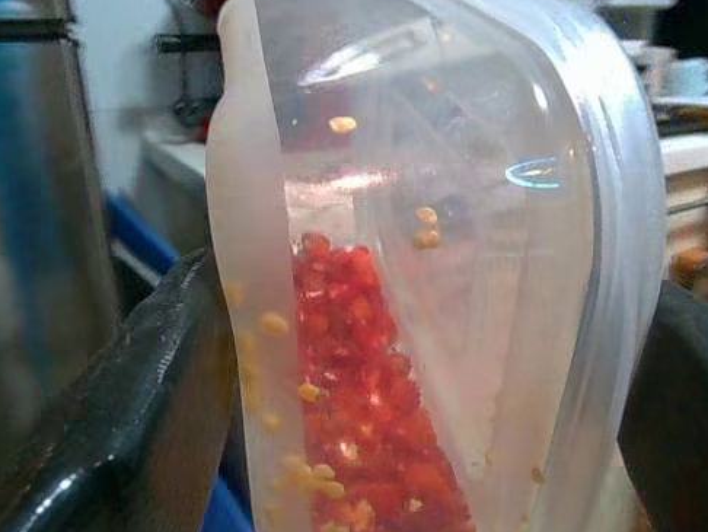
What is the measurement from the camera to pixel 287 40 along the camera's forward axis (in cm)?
10.1

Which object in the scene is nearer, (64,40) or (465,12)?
(465,12)

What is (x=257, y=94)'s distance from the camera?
88 mm

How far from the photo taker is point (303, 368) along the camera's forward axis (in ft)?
0.292

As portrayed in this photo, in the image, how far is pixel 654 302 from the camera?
0.241ft

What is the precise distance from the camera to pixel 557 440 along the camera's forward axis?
79mm

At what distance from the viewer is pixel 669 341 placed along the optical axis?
7.3 cm

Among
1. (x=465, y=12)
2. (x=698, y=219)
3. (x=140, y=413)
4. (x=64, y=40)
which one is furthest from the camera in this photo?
(x=698, y=219)

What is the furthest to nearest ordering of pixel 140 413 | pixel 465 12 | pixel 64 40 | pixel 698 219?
1. pixel 698 219
2. pixel 64 40
3. pixel 465 12
4. pixel 140 413

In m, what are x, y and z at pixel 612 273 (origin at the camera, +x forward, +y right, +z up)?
(0.069, 0.030, -0.001)

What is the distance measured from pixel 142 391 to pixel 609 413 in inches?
2.21

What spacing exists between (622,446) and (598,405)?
1.7 centimetres

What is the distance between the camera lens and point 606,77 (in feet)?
0.236

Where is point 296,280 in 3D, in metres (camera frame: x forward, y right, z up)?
(0.083, -0.008, -0.002)

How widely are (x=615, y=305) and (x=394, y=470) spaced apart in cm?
4.6

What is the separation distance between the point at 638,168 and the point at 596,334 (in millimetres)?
20

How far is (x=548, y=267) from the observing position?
0.072m

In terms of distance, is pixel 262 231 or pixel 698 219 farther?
pixel 698 219

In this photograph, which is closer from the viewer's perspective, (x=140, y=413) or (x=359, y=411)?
(x=140, y=413)

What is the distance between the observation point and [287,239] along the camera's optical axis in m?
0.081

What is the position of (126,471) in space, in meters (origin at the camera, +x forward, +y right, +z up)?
(0.060, -0.022, -0.020)

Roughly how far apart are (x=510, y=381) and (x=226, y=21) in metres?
0.086

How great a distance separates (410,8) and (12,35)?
30.0cm
